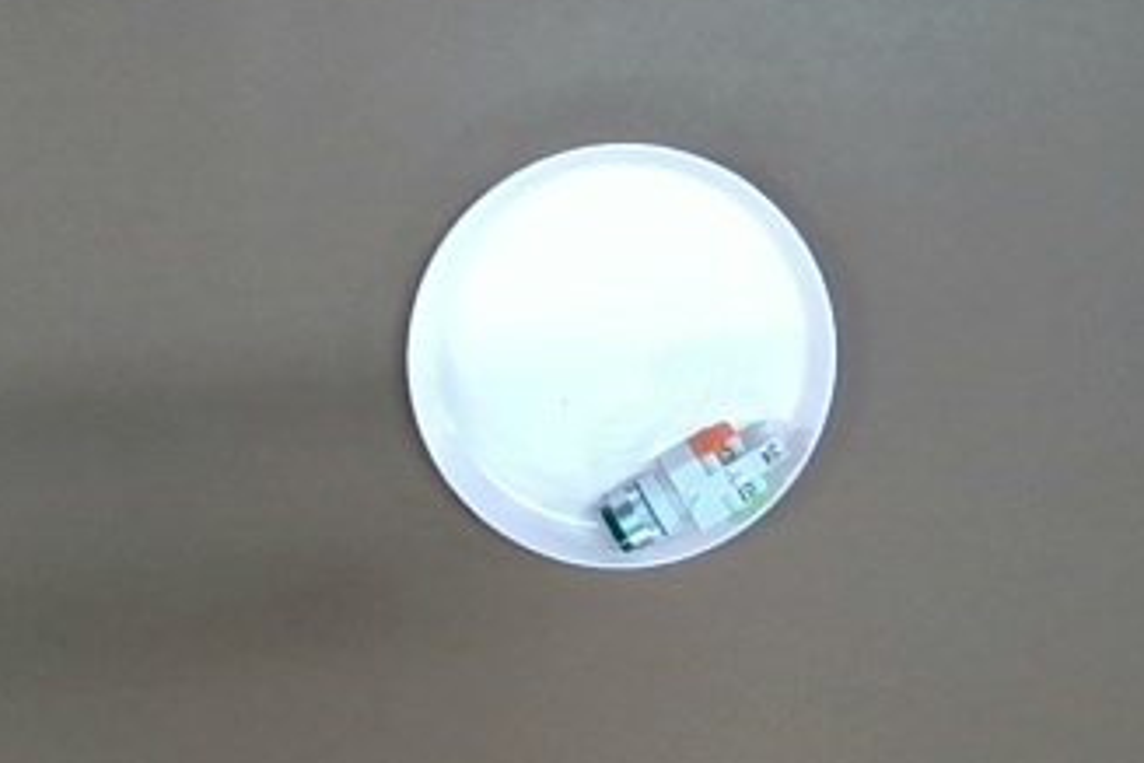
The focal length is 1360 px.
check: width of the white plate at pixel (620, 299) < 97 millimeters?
no
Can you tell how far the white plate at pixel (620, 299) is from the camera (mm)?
593 millimeters
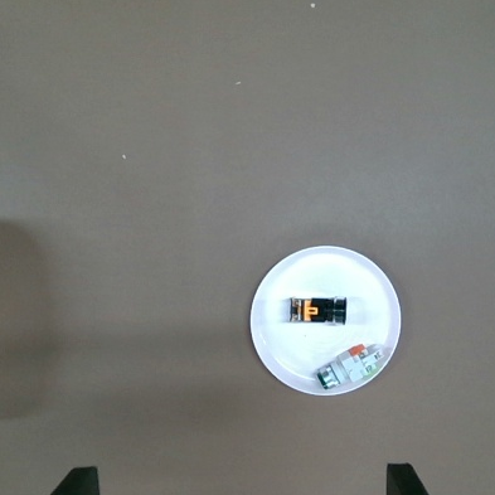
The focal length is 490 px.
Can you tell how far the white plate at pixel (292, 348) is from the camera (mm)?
616 millimeters
